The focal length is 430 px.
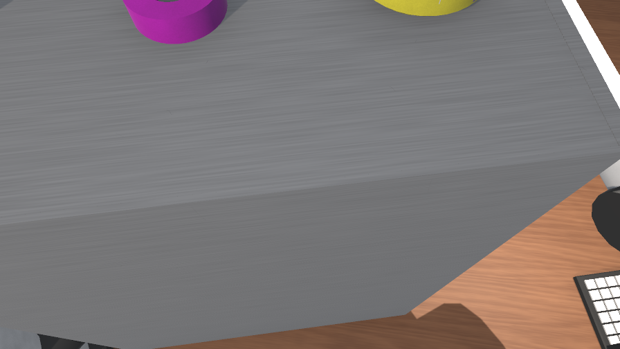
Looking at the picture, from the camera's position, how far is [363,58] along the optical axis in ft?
0.817

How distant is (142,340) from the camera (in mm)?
619

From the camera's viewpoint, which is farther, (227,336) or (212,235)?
(227,336)

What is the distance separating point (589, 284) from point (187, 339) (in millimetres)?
697

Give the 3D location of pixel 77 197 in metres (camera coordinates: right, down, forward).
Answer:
(-0.115, 0.011, 0.211)

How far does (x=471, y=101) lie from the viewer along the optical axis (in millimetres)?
236

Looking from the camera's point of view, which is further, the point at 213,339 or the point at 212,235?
the point at 213,339

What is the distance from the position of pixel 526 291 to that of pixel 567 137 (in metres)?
0.642

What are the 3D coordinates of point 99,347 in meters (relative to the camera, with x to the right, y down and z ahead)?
(-0.342, 0.281, 0.696)

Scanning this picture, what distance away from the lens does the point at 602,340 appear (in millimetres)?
721

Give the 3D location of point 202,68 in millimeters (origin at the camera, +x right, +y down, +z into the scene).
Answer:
(-62, -61, 246)

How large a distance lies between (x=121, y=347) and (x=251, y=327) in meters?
0.206

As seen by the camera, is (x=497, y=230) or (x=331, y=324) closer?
(x=497, y=230)

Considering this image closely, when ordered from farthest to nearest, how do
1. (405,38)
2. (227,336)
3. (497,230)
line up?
(227,336), (497,230), (405,38)

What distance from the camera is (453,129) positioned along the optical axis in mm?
228

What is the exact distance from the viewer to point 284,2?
26.9cm

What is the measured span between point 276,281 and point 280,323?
0.283 m

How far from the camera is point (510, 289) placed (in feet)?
2.528

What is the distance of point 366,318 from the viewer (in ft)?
2.375

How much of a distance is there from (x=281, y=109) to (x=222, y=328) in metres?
0.474

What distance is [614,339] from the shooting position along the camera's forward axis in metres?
0.717

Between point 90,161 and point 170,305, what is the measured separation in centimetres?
24.5

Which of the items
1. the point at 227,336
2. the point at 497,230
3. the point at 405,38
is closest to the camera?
the point at 405,38
